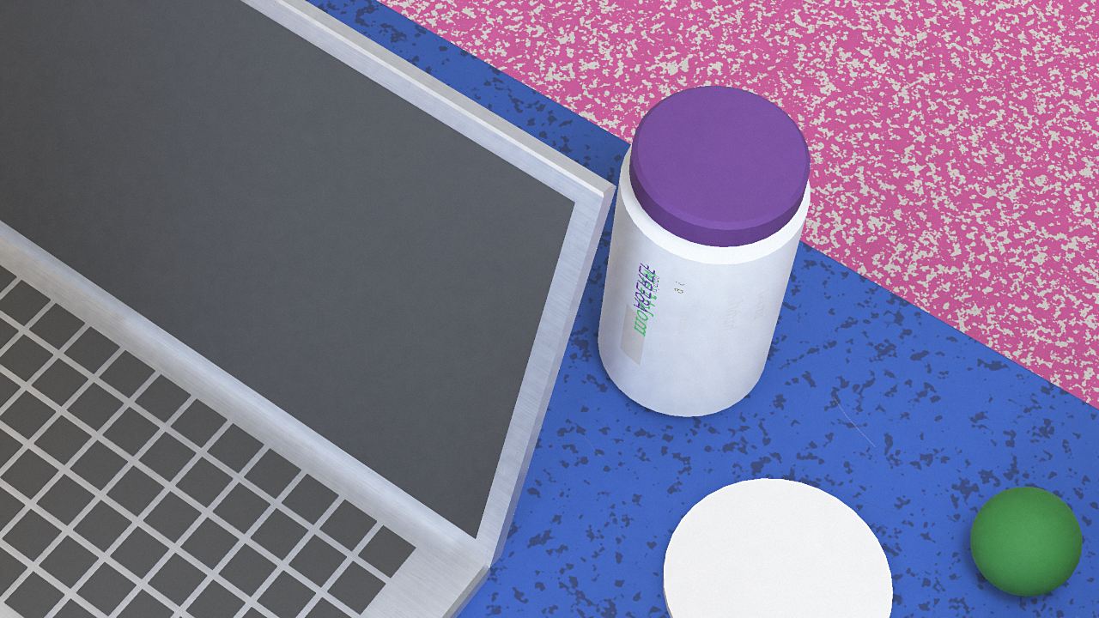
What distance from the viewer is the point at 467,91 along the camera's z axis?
3.014 feet

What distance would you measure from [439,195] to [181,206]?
13.2 centimetres

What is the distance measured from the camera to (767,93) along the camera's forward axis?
1.995m

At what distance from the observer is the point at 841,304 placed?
0.867m

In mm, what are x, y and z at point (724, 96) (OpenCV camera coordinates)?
(65, -79, 747)

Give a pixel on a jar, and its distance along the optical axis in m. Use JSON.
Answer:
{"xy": [701, 248], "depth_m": 0.729}

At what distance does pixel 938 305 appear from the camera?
1870mm

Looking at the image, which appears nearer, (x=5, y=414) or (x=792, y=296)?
(x=5, y=414)

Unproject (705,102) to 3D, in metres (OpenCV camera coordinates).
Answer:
(0.058, -0.077, 0.745)

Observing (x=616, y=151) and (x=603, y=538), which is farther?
(x=616, y=151)

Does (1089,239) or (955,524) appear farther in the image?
(1089,239)

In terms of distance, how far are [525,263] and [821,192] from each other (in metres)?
1.284

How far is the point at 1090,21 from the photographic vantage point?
206.8cm

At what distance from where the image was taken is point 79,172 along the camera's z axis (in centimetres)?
79.5

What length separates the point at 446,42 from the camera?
933 mm

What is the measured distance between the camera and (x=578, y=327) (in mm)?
853

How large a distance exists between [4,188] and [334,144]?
19.5 cm

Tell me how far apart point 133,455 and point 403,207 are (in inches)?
6.91
